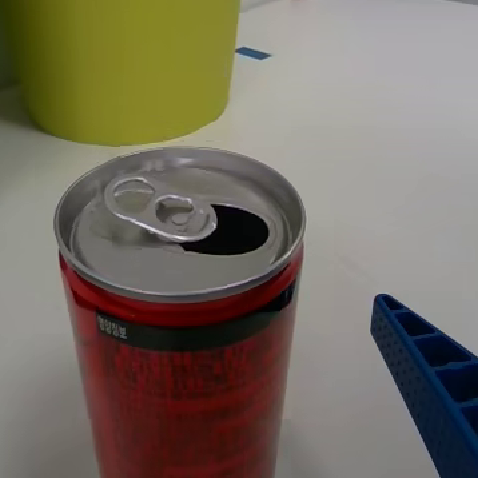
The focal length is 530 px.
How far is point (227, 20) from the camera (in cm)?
34.3
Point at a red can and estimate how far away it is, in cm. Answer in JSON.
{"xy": [183, 298], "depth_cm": 9.0}
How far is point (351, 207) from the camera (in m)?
0.281
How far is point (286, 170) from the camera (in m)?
0.318
